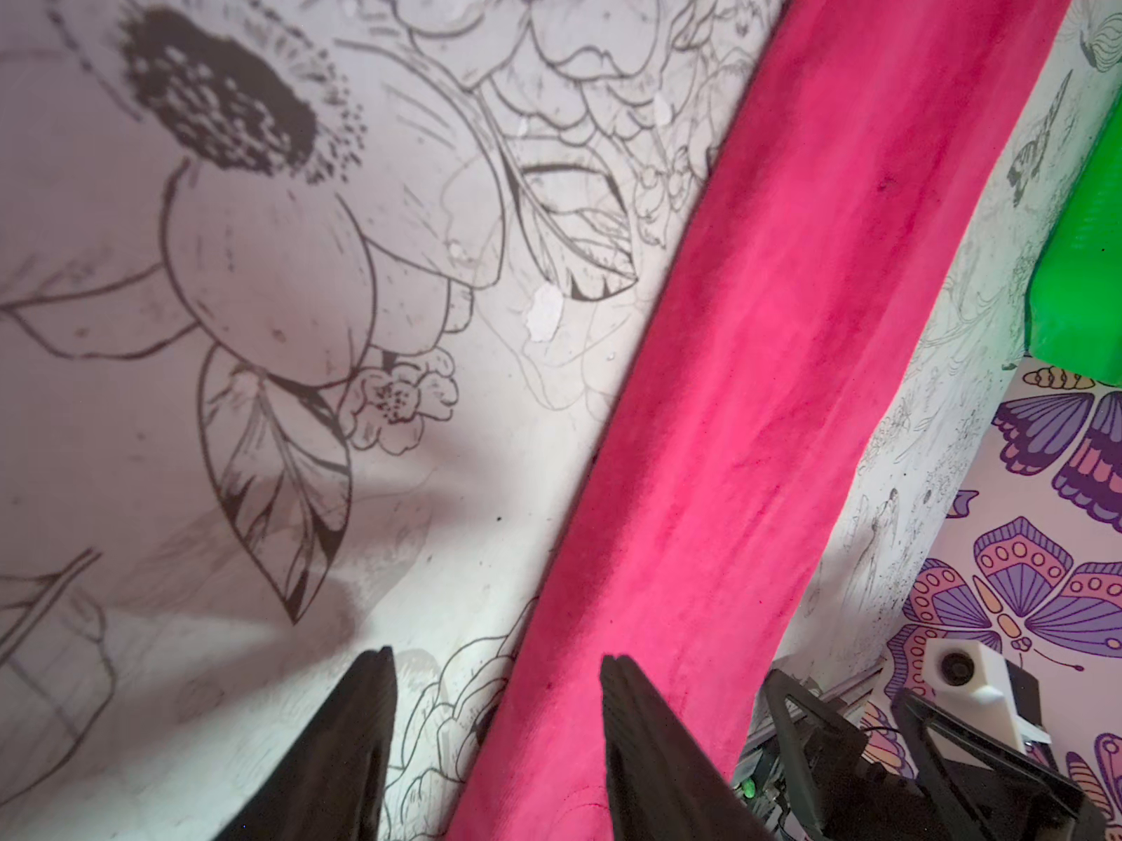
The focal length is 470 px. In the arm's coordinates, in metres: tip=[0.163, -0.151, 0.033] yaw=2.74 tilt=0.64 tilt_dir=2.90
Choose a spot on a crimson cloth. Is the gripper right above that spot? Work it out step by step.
Crimson cloth: pixel (888, 92)
Going straight down, the gripper lands at: (440, 602)
Offset right in the picture ≈ 0.153 m
Offset up in the picture ≈ 0.114 m
Picture right, in the arm's axes = (cos(yaw), sin(yaw)) = (cos(2.74), sin(2.74)) = (-0.920, 0.391)
Picture up, in the arm's axes = (-sin(yaw), cos(yaw)) = (-0.391, -0.920)
Move = offset right · picture right + offset up · picture up = 0.153 · (-0.920, 0.391) + 0.114 · (-0.391, -0.920) = (-0.185, -0.045) m
New position = tip + move = (0.163, -0.151) + (-0.185, -0.045) = (-0.022, -0.196) m
Distance to move = √((-0.185)² + (-0.045)²) = 0.190 m
Lined up (within 0.02 m)? 0.190 ≥ 0.02, so no
